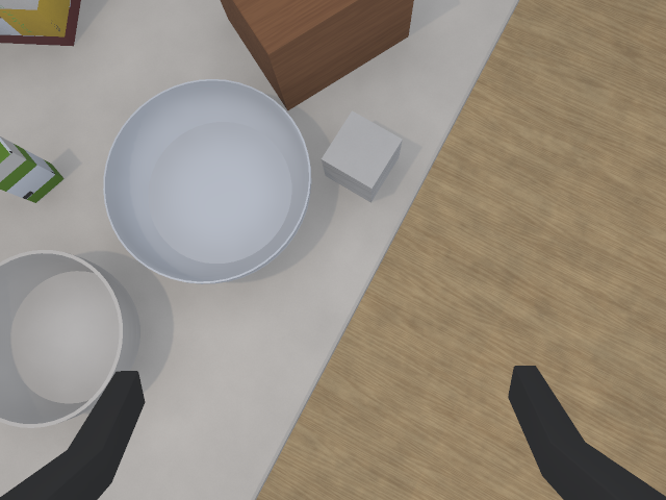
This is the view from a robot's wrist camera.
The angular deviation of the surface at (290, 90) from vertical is 0°.
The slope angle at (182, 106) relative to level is 63°.
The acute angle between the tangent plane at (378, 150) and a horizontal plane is 0°.
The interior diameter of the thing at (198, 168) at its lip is 12 cm.
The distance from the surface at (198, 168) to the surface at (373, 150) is 12 cm.
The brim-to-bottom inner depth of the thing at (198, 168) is 3 cm.
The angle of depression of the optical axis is 81°.
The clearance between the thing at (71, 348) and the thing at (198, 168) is 2 cm.
